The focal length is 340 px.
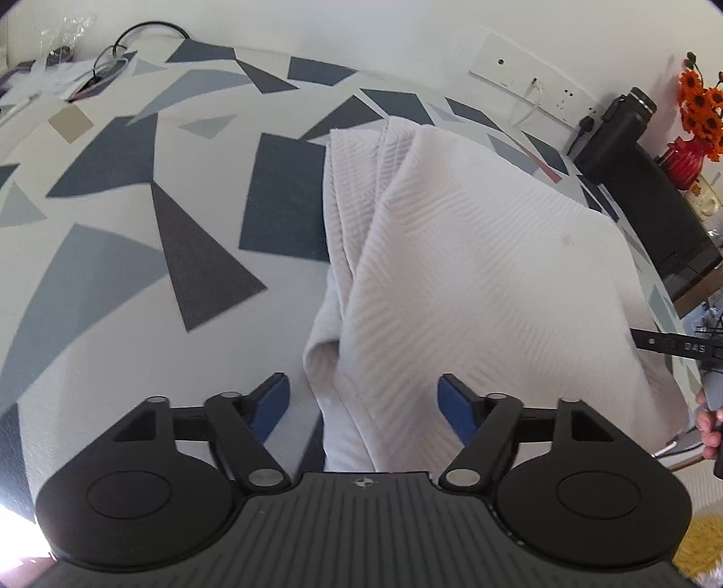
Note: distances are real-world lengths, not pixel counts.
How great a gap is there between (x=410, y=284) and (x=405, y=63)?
48.7 cm

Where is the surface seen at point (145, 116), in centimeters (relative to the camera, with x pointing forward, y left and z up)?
(26.2, 22.8, 19.2)

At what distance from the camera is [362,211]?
207 millimetres

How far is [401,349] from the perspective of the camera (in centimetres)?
15.9

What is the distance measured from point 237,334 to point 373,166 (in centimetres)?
15.0

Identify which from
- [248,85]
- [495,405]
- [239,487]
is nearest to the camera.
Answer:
[239,487]

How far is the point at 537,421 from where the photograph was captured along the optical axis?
8.3 cm

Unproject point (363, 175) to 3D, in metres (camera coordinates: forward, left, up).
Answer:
(0.226, -0.001, 0.087)

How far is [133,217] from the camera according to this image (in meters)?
0.192

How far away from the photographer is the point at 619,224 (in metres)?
0.516

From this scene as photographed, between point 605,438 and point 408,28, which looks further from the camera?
point 408,28

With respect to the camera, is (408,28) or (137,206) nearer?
(137,206)

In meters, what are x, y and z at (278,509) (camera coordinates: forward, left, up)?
(0.051, 0.015, -0.038)

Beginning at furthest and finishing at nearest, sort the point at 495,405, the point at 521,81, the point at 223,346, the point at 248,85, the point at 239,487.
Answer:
the point at 521,81 → the point at 248,85 → the point at 223,346 → the point at 495,405 → the point at 239,487

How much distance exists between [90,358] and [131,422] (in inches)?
4.19

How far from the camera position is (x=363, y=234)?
195mm

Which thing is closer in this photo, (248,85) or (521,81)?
(248,85)

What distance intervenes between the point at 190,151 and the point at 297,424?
23.6 centimetres

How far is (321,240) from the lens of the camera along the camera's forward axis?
23.3cm

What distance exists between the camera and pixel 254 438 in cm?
7.5

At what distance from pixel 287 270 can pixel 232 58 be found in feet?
1.314

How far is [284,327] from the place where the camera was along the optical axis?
18.9 cm

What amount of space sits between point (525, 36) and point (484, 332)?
22.75 inches
